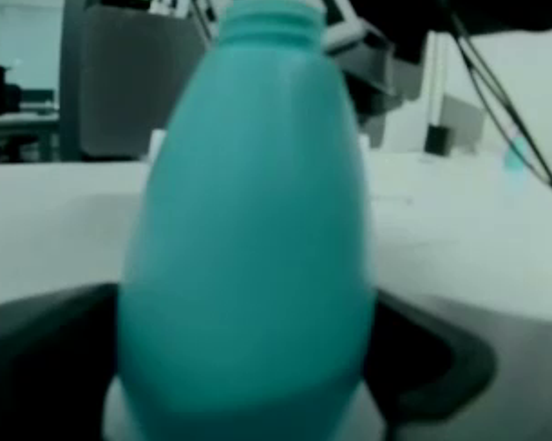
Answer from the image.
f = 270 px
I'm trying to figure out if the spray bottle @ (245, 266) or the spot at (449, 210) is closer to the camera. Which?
spray bottle @ (245, 266)
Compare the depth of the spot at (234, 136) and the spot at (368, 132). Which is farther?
spot at (368, 132)
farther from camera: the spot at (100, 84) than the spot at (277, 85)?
Yes
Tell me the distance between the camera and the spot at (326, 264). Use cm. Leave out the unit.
6.3
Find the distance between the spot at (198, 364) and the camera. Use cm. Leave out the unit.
6.1
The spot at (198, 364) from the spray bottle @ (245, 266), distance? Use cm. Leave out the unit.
2.7
